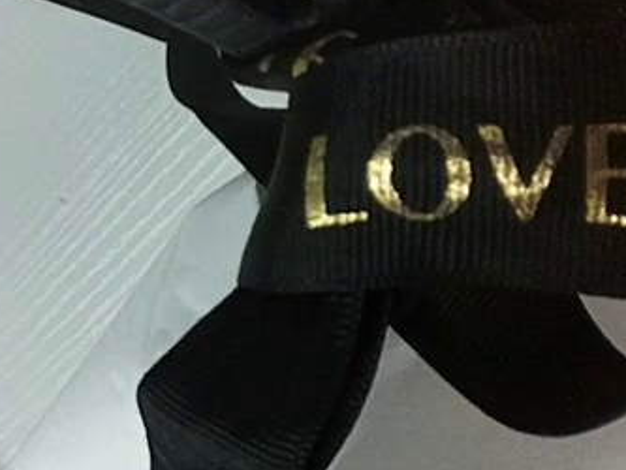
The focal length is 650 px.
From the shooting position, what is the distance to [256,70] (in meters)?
0.087

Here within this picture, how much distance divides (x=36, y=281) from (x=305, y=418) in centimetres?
13.7

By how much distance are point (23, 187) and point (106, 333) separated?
5.1 centimetres

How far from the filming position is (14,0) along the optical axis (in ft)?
0.574

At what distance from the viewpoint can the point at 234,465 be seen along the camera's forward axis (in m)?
0.073

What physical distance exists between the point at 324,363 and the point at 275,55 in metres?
0.040

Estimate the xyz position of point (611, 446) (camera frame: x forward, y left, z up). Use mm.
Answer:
(144, -75, -52)

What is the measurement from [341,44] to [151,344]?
11.6 centimetres

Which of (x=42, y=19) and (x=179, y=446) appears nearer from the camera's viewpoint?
(x=179, y=446)

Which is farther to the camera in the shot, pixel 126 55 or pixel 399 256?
pixel 126 55

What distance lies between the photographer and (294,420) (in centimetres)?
7.2

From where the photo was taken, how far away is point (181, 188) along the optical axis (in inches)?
6.54

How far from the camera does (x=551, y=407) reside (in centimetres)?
7.6

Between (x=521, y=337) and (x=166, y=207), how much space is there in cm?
11.3

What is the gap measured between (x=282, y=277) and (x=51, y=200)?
5.26 inches

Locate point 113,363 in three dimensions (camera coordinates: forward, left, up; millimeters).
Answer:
(177, 56, -37)

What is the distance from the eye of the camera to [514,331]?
7.8cm

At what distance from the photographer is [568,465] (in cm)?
14.7

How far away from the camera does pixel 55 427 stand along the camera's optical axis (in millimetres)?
185

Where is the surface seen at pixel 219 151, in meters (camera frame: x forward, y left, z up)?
(0.163, 0.024, 0.021)
